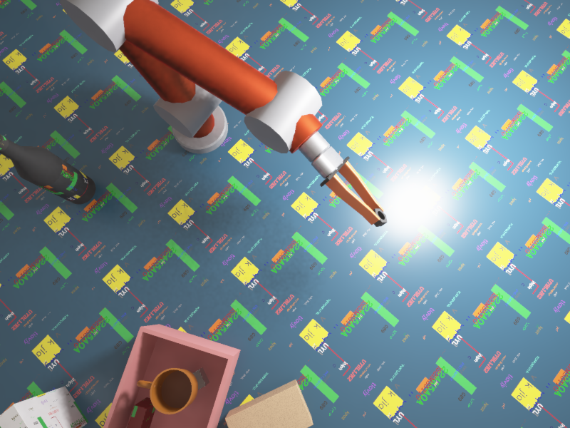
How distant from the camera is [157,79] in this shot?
2.544ft

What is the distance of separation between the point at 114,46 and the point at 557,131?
106.7 cm

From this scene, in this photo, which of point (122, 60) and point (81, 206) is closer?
point (81, 206)

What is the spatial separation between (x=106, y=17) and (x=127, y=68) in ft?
1.549

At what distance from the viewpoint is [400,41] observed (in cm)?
108.3

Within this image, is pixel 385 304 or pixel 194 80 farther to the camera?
pixel 385 304

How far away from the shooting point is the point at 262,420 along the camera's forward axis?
800 mm

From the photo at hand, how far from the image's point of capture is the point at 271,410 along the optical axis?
80.4cm

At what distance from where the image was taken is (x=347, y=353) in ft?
2.924

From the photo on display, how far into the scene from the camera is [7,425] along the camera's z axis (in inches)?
27.76

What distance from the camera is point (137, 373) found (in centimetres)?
83.3

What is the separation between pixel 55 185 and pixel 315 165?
1.871ft

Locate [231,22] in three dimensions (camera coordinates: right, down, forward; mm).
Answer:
(-152, -542, 1102)

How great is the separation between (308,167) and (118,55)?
0.616 metres

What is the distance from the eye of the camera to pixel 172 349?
0.893m

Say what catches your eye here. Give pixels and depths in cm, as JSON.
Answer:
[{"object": "box", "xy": [273, 410], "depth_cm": 80.4}, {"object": "bottle", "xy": [48, 171], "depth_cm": 80.2}]

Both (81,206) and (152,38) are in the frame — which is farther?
(81,206)

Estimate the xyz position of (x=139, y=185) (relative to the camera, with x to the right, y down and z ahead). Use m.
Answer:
(-0.371, -0.072, 0.990)
